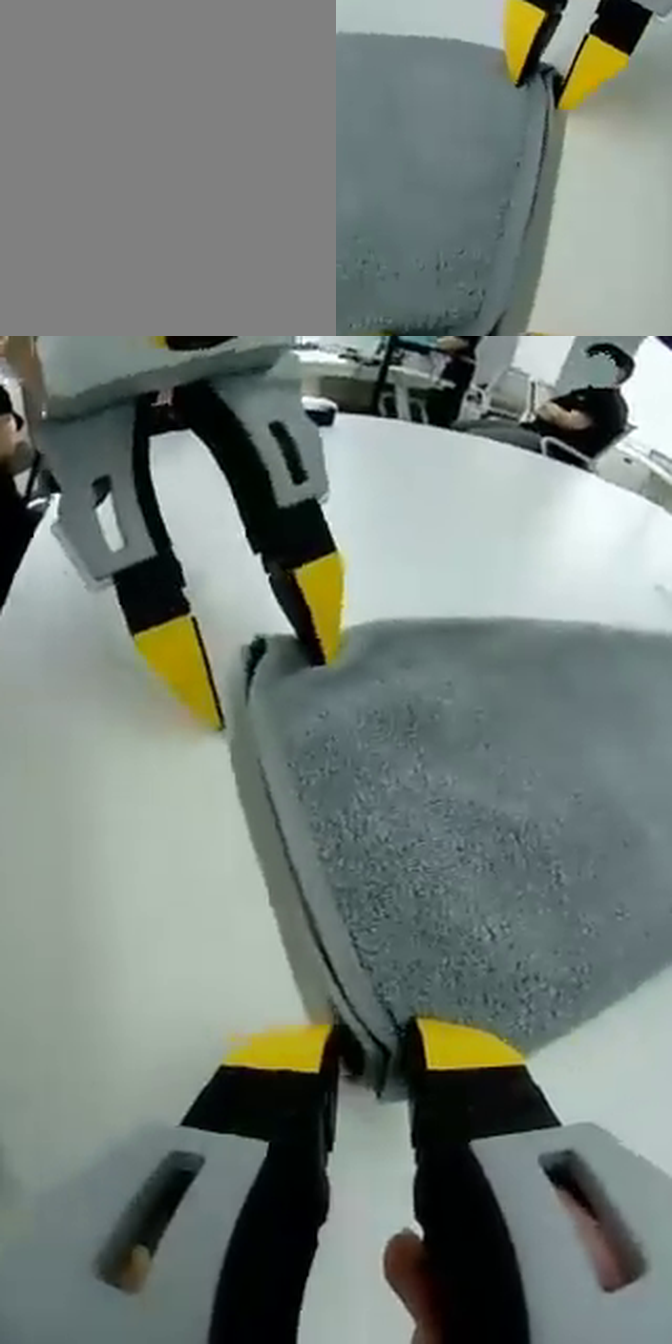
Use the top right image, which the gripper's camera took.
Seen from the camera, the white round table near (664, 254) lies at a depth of 13.9 centimetres.
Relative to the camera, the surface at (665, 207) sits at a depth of 15.1 centimetres.
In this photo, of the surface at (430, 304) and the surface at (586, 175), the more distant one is the surface at (586, 175).
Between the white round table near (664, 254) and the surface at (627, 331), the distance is 3.6 centimetres.
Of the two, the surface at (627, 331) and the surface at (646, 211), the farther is the surface at (646, 211).
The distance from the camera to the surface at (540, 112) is 17.7 centimetres.
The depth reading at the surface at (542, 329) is 12.5 centimetres.
